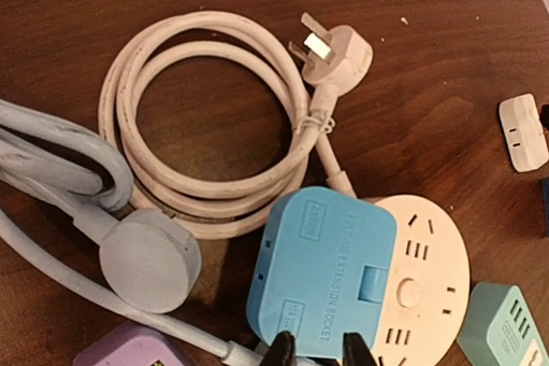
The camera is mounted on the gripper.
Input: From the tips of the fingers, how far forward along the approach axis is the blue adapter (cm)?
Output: 3.8 centimeters
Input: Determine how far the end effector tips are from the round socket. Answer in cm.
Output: 10.7 centimeters
